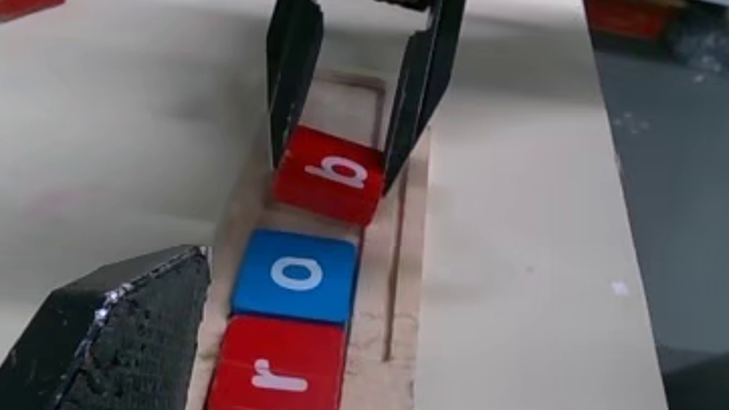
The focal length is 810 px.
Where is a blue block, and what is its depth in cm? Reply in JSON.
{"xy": [295, 275], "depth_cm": 23.7}
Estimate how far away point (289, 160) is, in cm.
24.8
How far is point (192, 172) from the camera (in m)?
0.28
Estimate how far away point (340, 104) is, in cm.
30.7
